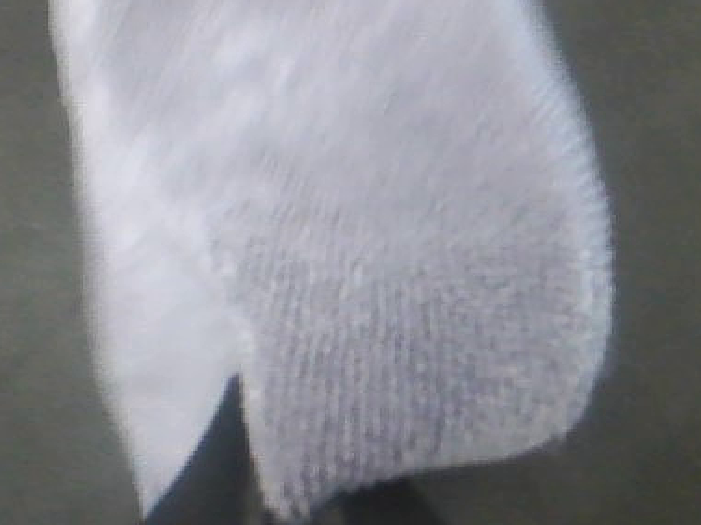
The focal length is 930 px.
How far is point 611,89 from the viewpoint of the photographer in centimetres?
42.9

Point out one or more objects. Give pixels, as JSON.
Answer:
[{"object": "towel", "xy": [338, 192]}]

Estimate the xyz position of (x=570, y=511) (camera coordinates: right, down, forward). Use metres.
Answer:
(0.088, 0.099, 0.393)

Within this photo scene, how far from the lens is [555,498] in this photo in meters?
0.393

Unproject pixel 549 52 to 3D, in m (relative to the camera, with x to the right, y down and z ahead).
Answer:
(0.091, -0.096, 0.429)

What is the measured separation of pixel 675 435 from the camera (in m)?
0.404

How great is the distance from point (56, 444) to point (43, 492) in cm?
1.9

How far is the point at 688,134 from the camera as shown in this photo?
430mm

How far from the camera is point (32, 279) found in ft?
1.249

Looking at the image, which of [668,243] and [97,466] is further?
[668,243]

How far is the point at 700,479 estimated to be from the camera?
40.2 centimetres

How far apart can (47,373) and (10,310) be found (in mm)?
31

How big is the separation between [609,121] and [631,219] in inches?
1.80

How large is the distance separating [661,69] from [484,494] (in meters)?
0.207

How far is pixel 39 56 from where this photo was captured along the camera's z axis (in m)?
0.398

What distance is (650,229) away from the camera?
419mm
